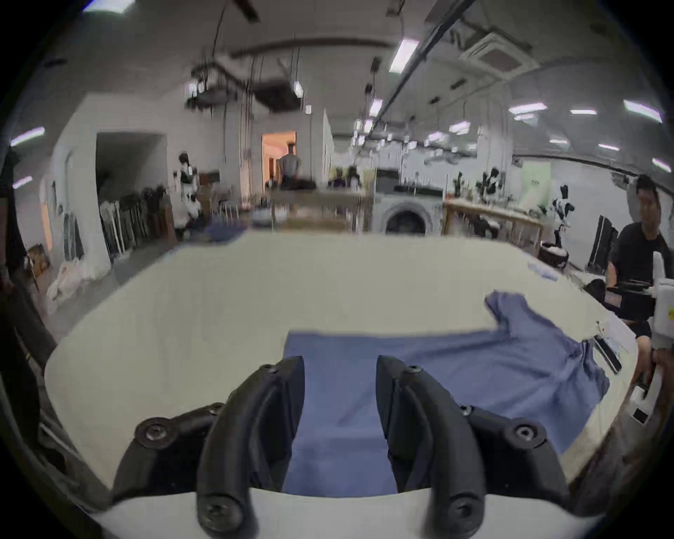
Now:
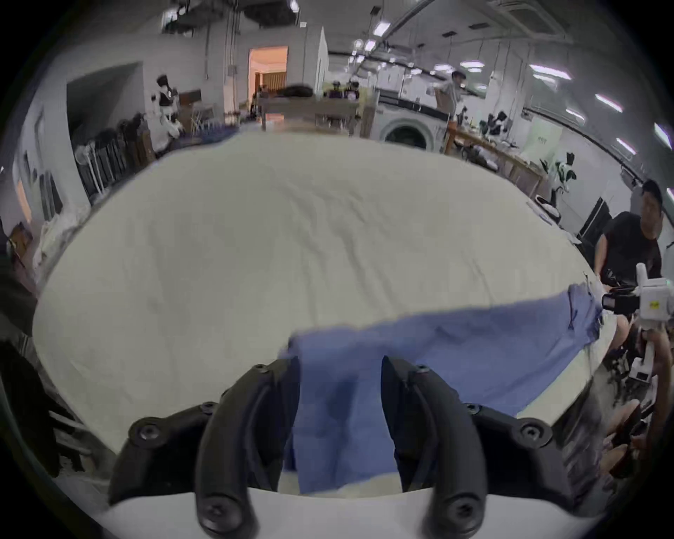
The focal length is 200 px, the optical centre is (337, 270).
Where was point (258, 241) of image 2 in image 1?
[247, 369]
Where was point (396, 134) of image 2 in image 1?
[396, 219]
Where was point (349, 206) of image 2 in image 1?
[334, 329]
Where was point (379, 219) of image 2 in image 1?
[362, 343]
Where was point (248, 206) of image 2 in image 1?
[243, 328]
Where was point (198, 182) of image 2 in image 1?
[204, 290]
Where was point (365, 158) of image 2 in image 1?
[360, 261]
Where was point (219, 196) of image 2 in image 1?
[219, 312]
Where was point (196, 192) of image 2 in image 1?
[200, 302]
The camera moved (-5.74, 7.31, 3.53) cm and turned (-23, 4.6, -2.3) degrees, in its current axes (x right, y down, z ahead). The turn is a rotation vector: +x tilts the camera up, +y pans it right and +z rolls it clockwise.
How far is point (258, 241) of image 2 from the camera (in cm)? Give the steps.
Same point in image 1: (247, 369)
Lens distortion: too large to triangulate
Estimated depth ≈ 25.4 cm
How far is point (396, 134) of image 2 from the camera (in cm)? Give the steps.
Same point in image 1: (396, 219)
Lens distortion: too large to triangulate
Estimated depth ≈ 125.8 cm
